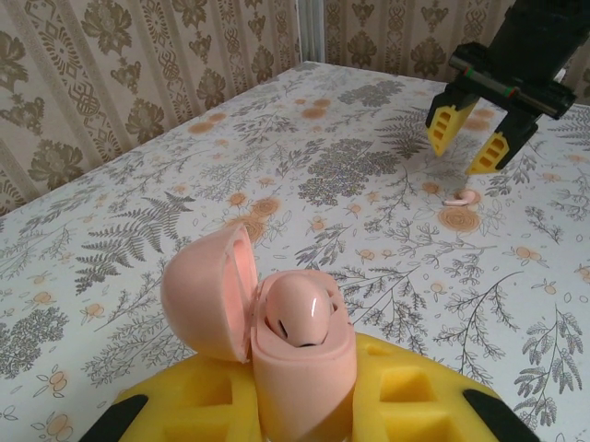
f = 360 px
camera range to the pink charging case at (299, 367) (cm) ... 6.0
the desk at (138, 230) behind the surface at (25, 367) (depth) (cm) ... 11.5
lens-to-surface at (87, 168) distance (cm) ... 50.4
the surface at (477, 266) camera depth (cm) ... 31.4
the surface at (297, 220) camera range (cm) ... 38.0
distance camera to the surface at (31, 196) (cm) ... 45.8
